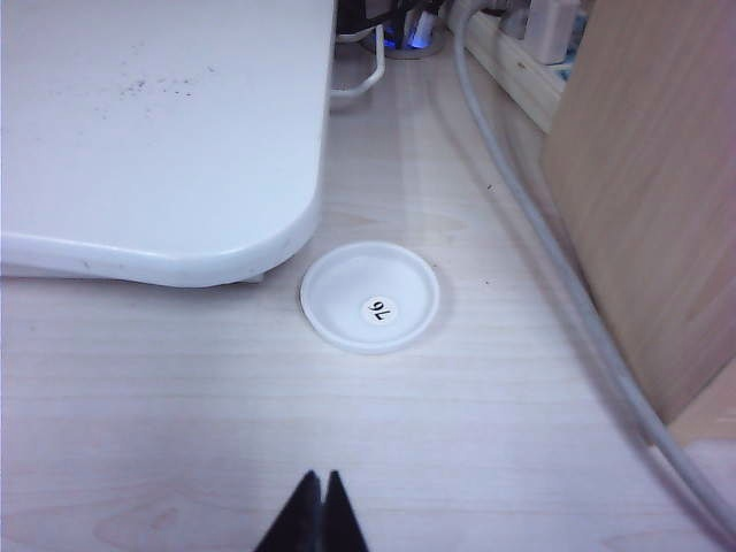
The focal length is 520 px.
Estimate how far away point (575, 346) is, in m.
0.259
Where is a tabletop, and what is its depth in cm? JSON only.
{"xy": [151, 128], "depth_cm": 25.7}
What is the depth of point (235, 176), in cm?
23.6
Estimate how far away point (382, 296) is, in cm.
27.0
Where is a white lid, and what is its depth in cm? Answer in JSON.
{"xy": [370, 294], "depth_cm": 27.0}
